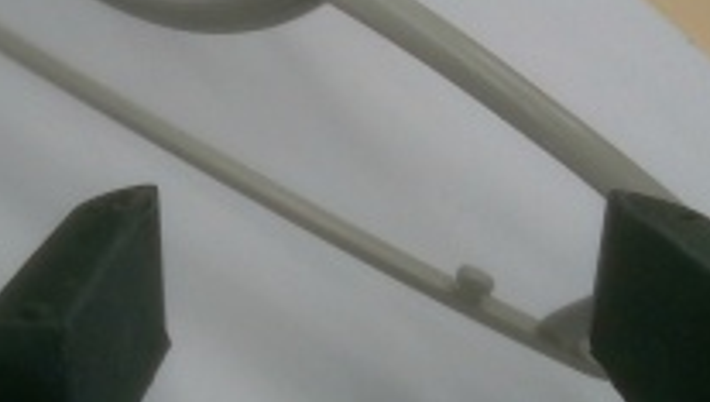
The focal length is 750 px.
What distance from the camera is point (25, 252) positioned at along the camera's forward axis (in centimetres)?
24.7

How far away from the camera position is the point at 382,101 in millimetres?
321

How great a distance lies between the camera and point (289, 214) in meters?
0.272

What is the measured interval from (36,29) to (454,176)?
0.185 metres

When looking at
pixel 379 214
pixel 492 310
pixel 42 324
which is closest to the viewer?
pixel 42 324

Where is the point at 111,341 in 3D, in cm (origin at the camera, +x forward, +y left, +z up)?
(7.7, 2.6, -1.5)

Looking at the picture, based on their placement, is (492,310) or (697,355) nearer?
(697,355)

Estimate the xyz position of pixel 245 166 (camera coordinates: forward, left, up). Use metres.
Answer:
(0.286, 0.043, 0.013)

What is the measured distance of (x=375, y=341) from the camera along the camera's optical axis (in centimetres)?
25.6

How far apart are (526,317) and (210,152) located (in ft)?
0.427

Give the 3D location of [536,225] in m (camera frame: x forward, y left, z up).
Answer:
(0.299, -0.071, -0.009)

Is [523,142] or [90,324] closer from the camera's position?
[90,324]

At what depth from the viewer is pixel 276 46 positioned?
0.328m

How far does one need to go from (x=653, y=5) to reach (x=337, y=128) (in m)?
0.230

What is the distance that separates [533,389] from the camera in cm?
25.8

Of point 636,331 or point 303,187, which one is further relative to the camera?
point 303,187

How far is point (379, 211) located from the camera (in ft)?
0.944

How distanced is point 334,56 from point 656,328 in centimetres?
25.8

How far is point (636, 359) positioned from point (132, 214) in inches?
2.50

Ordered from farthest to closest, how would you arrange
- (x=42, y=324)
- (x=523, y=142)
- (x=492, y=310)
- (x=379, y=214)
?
(x=523, y=142), (x=379, y=214), (x=492, y=310), (x=42, y=324)

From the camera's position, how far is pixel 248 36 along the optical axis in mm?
327

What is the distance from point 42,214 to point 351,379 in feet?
0.399

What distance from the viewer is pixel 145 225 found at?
3.48 inches
